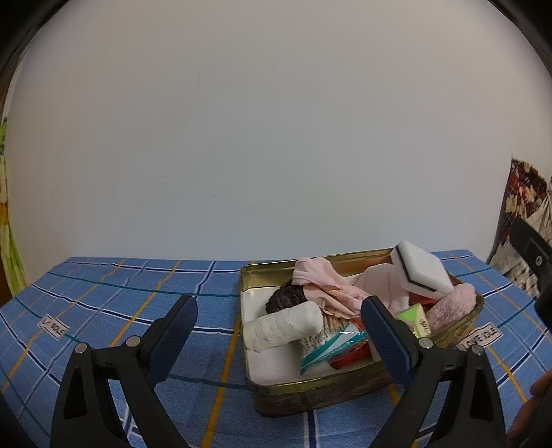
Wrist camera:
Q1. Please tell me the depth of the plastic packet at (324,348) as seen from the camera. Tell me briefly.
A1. Roughly 7.7 inches.

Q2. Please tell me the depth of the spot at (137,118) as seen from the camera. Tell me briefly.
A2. Roughly 13.5 inches.

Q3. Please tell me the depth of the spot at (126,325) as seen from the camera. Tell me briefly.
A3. Roughly 9.0 inches.

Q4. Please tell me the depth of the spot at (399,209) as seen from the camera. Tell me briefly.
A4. Roughly 16.3 inches.

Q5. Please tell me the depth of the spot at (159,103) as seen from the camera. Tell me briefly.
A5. Roughly 13.2 inches.

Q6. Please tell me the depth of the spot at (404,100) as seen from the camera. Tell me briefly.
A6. Roughly 12.8 inches.

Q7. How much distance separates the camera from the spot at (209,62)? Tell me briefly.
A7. Close to 12.0 inches.

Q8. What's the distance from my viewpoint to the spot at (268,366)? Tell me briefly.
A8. Looks like 7.7 inches.

